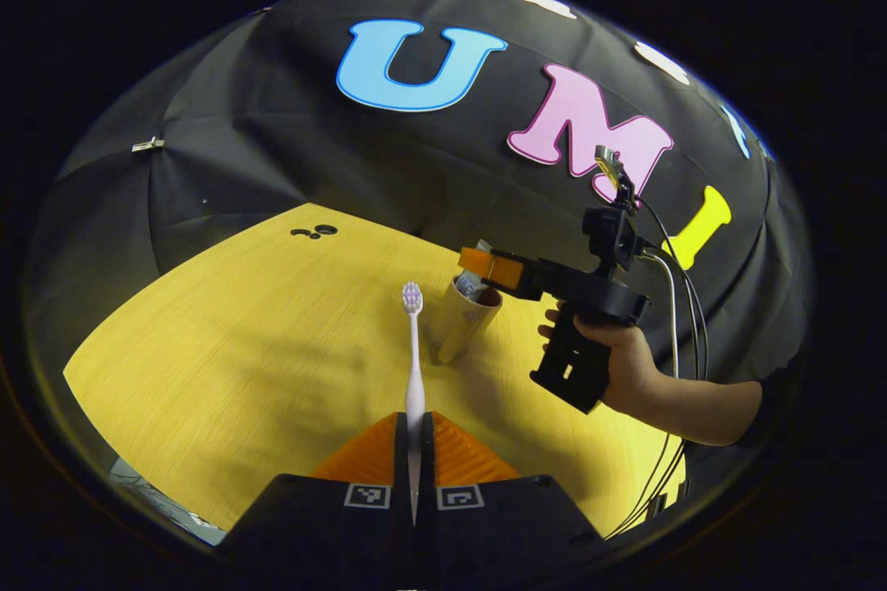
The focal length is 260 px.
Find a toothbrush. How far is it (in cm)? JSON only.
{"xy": [409, 294], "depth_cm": 17.7}
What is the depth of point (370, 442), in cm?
10.5
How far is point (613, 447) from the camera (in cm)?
28.2
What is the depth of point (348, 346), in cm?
31.9
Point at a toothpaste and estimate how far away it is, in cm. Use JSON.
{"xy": [468, 284], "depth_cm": 30.6}
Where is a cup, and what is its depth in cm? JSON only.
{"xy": [461, 318], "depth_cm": 31.2}
